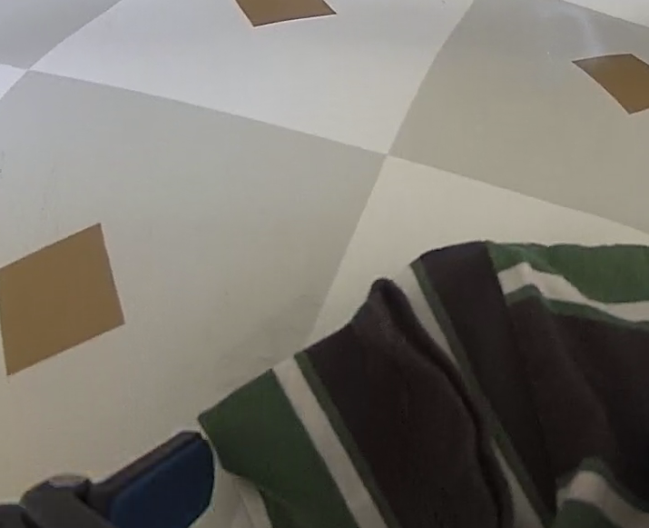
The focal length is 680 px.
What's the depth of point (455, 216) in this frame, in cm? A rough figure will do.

approximately 23 centimetres

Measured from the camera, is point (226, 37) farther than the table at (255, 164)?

yep

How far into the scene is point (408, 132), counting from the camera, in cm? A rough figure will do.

approximately 26 centimetres

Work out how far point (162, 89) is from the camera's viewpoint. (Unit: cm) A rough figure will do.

approximately 27 centimetres

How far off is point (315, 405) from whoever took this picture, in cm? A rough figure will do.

approximately 16 centimetres

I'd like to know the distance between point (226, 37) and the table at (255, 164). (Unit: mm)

approximately 90 millimetres

